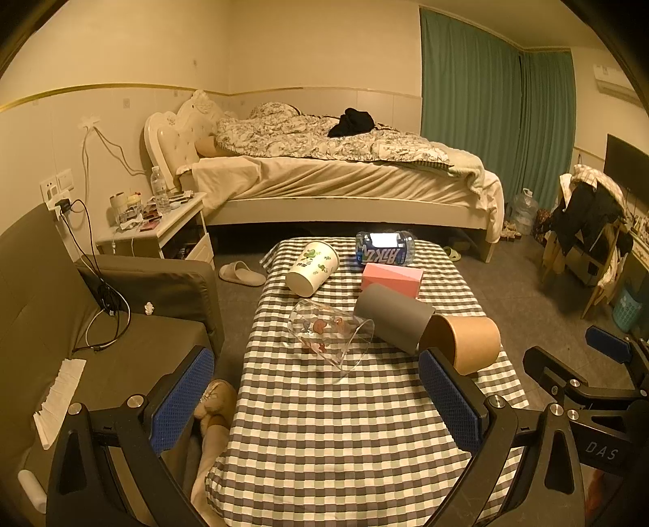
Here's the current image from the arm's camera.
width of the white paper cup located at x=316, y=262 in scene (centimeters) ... 6
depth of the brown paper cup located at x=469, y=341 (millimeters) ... 244
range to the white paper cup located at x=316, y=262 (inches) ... 16
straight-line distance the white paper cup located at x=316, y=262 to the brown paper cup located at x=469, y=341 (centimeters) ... 26
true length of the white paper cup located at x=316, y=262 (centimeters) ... 10
